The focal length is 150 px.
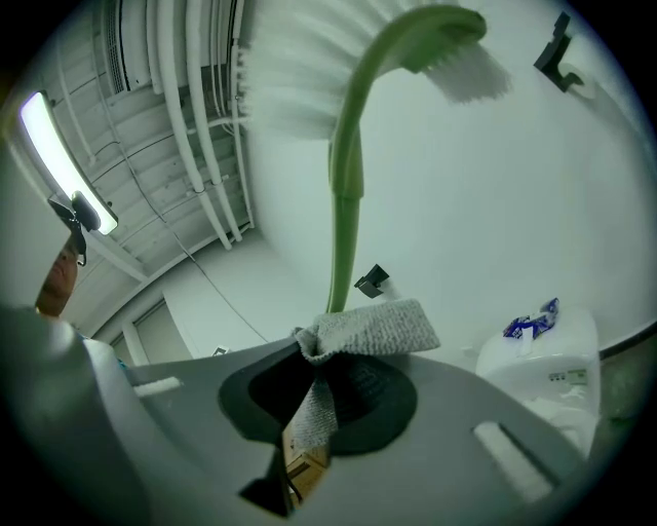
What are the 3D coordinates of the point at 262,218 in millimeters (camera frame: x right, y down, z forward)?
(-756, -478, 1683)

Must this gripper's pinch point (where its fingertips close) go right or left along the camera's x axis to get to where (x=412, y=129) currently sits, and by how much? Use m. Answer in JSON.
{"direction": "right", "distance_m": 0.268}

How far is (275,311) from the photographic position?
167.0cm

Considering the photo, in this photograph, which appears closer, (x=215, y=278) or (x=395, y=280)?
(x=395, y=280)

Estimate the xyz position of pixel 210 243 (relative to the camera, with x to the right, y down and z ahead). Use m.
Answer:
(-1.645, -0.218, 1.874)

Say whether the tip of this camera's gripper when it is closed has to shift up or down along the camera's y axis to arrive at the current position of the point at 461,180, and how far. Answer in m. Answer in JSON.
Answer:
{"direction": "up", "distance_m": 0.288}

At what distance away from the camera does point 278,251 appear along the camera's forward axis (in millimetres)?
1894

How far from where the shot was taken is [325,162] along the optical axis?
672 millimetres

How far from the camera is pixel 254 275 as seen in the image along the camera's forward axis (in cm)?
181.1

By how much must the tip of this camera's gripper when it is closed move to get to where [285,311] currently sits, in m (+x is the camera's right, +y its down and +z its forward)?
(-0.472, 0.550, 1.587)

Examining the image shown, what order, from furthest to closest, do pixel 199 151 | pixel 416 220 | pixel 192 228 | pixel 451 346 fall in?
pixel 192 228 > pixel 199 151 > pixel 451 346 > pixel 416 220

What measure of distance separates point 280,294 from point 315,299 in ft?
1.388

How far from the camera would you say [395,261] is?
0.709 meters

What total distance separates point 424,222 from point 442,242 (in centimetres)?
10.4

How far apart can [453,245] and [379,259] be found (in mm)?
368

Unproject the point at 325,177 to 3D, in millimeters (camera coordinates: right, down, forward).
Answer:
(-8, -416, 726)

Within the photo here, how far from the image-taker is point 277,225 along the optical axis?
1.477 meters

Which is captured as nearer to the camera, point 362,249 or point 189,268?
point 362,249

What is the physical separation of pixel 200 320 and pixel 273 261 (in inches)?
45.02

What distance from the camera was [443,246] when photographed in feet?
1.620

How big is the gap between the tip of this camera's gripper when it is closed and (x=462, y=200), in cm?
55.3

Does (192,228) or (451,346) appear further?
(192,228)

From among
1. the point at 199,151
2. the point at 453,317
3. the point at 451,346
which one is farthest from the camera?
the point at 199,151

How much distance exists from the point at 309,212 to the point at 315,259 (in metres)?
0.435

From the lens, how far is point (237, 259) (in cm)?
186.3

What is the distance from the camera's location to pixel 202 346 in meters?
1.285

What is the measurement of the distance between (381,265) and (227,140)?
1.880 meters
